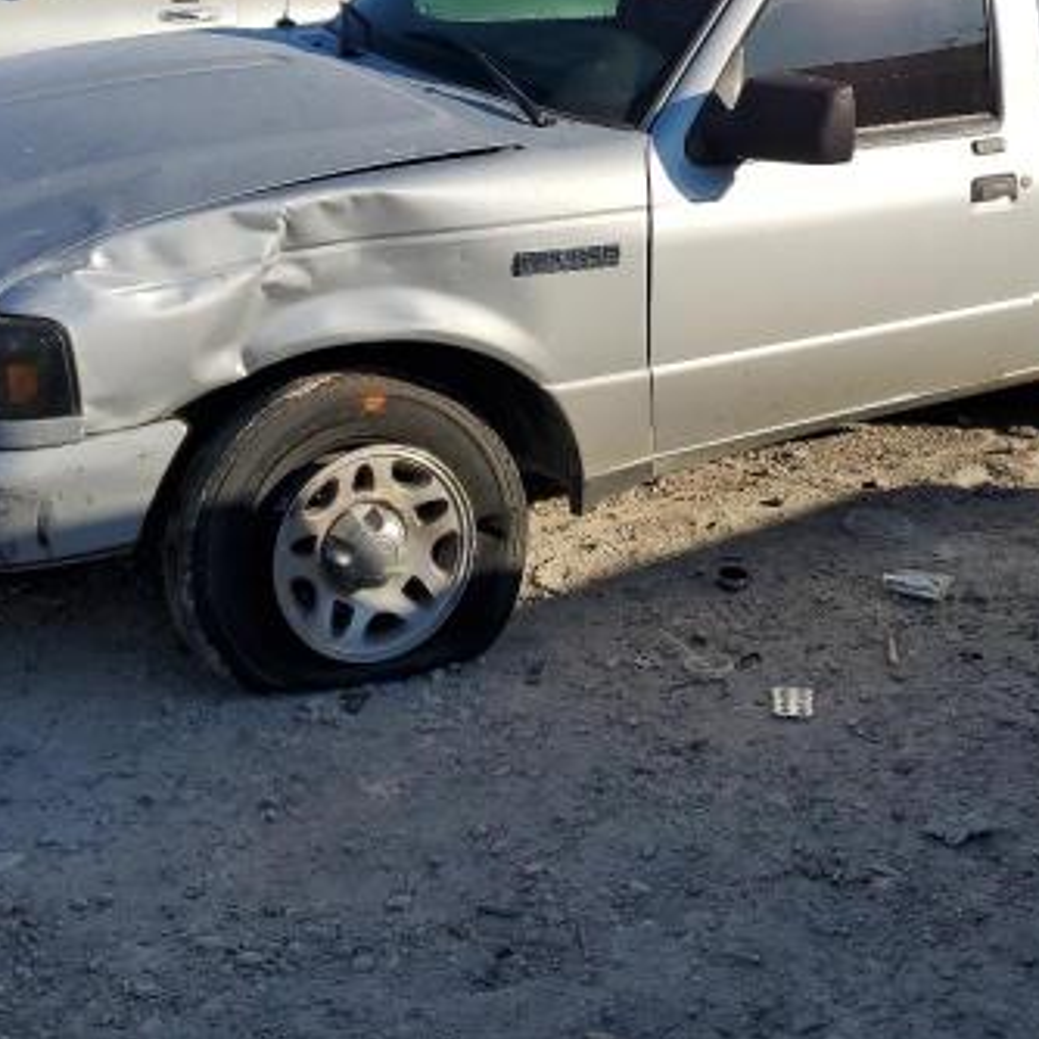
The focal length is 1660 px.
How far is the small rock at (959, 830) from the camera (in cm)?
336.3
